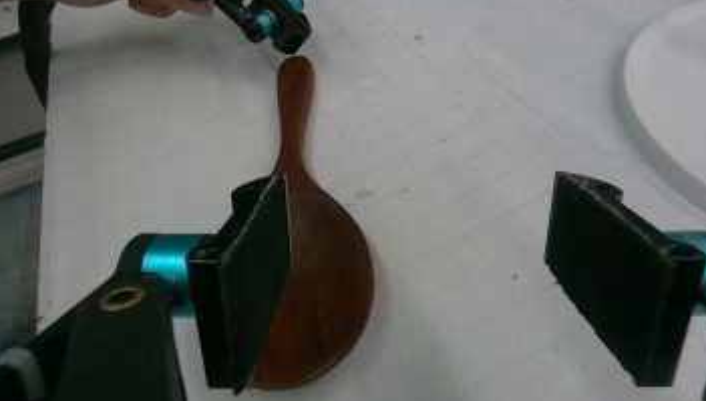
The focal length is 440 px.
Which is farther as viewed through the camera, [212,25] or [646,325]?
[212,25]

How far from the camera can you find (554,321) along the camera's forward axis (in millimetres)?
170

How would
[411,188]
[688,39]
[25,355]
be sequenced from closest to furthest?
1. [25,355]
2. [411,188]
3. [688,39]

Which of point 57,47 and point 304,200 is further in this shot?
point 57,47

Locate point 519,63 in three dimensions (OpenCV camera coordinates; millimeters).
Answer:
(108, -88, 273)

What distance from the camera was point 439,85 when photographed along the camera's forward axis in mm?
271

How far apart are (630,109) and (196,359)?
243 millimetres

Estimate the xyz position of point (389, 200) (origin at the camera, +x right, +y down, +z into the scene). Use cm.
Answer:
(1.9, 0.0, 22.1)

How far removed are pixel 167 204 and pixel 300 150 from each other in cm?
7.8

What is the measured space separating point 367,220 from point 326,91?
0.358 ft

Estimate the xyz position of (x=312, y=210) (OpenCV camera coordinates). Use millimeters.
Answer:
(-18, 4, 201)

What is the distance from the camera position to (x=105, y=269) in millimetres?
223

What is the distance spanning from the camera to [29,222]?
34.4 cm

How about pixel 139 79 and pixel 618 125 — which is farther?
pixel 139 79

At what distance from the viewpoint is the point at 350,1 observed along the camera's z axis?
0.36 metres

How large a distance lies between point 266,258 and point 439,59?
239 millimetres

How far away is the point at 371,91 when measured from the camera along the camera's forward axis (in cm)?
27.8

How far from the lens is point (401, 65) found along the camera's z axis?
290mm

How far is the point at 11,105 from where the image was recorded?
1558mm

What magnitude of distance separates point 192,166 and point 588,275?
0.23 metres

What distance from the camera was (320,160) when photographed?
9.68 inches

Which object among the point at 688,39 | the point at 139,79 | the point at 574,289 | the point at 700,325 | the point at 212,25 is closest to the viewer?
the point at 574,289

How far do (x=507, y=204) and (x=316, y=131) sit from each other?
0.12m
